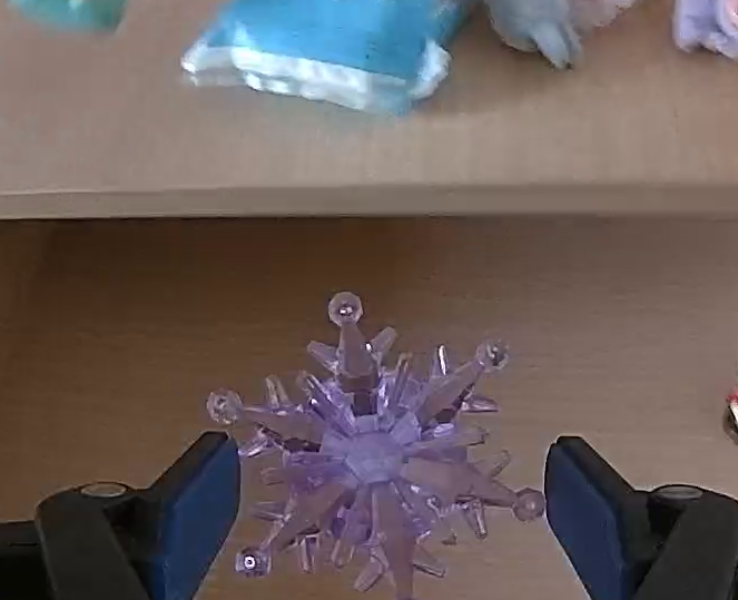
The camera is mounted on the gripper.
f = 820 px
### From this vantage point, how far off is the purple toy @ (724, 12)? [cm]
28.0

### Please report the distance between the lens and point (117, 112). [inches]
12.5

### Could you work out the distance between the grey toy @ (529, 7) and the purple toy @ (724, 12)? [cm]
7.3

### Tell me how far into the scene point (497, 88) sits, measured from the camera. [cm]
29.5

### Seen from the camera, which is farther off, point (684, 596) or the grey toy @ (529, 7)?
grey toy @ (529, 7)

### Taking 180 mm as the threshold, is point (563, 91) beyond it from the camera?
yes

